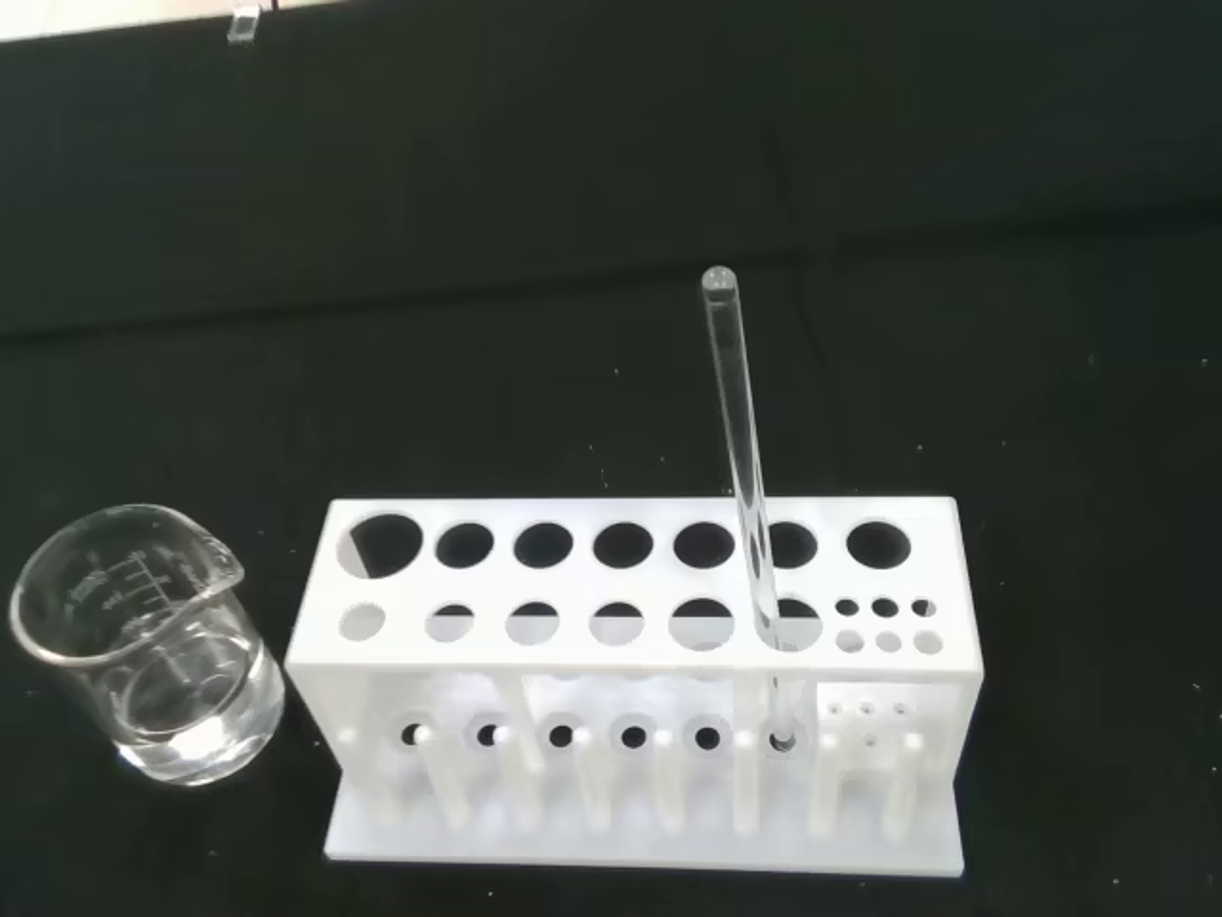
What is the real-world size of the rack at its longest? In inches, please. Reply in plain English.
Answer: A ruler laid along the rack would read about 8.8 inches.
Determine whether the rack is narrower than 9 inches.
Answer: Yes
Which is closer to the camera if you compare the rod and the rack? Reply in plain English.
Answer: Comparing how far the rod and the rack are from the camera, the nearer is the rod.
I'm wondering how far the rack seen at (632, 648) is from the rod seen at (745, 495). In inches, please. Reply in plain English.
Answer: Taking depth into account, the rod and the rack are 3.4 inches apart.
